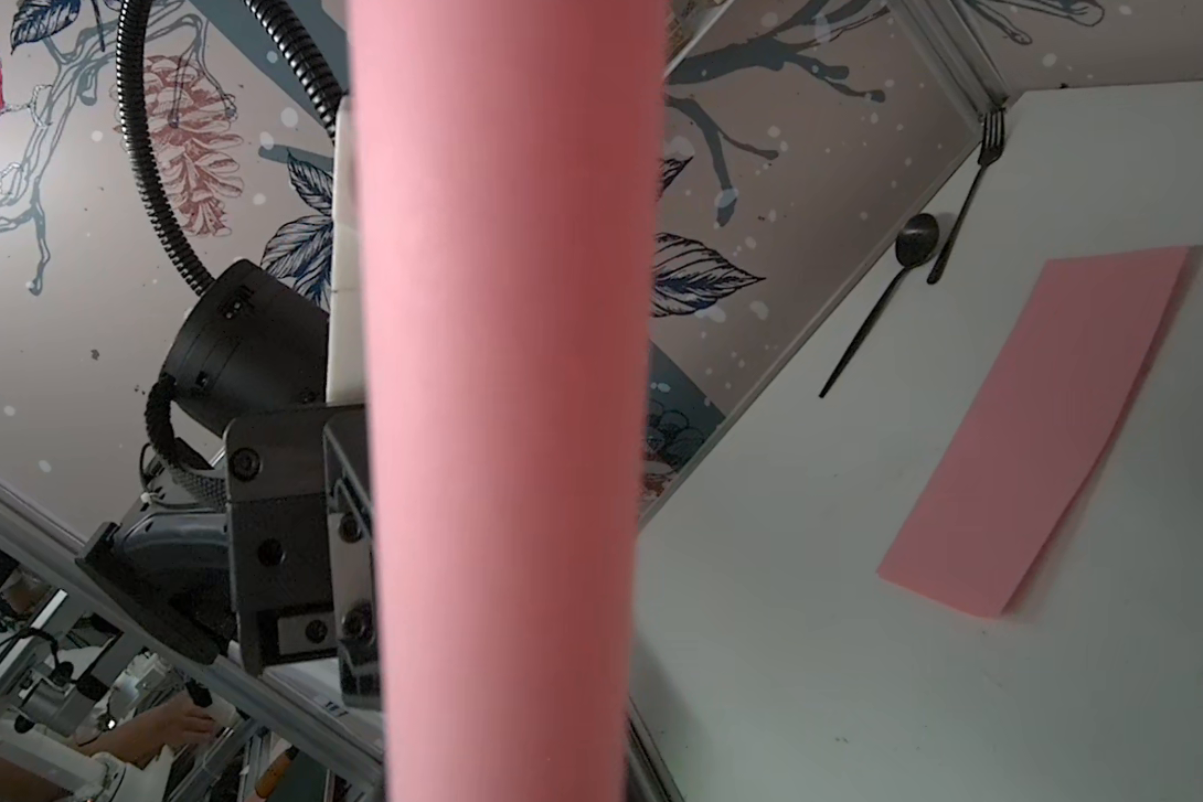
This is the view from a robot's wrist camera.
<question>From end to end, how long is the rectangular pink paper sheet @ column 1065, row 373?</question>
<answer>around 301 millimetres</answer>
